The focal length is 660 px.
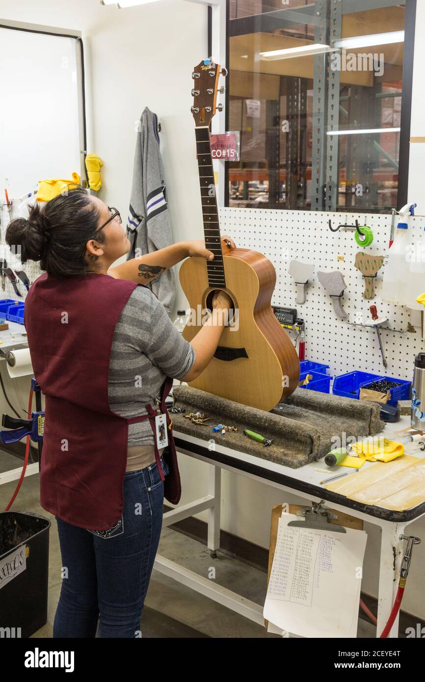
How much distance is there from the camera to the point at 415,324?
207 cm

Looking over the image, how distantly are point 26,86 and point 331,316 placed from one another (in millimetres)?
2275

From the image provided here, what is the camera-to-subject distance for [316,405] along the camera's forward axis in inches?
78.7

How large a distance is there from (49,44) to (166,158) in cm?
103

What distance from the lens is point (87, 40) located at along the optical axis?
124 inches

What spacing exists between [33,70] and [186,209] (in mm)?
1372

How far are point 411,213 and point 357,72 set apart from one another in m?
0.60

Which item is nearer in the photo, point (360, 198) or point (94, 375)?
point (94, 375)

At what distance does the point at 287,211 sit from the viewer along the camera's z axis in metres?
2.35

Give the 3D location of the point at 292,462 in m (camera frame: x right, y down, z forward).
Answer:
(0.21, 0.31, 1.71)

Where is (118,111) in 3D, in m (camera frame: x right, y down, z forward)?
(-0.43, -1.06, 3.04)

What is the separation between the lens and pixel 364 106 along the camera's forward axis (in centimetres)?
229

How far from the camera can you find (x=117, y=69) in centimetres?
302

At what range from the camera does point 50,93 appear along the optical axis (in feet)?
11.1

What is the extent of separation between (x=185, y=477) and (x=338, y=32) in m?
1.92

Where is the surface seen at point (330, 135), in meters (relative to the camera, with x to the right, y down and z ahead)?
(0.41, -0.72, 2.32)

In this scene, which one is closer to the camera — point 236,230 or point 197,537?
point 236,230

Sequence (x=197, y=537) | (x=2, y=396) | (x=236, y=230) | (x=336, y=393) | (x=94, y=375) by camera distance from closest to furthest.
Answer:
(x=94, y=375) → (x=336, y=393) → (x=236, y=230) → (x=197, y=537) → (x=2, y=396)

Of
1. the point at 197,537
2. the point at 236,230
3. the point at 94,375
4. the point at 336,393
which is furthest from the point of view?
the point at 197,537

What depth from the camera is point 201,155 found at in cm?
193

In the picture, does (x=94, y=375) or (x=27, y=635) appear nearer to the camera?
(x=94, y=375)

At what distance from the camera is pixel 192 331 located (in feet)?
6.98
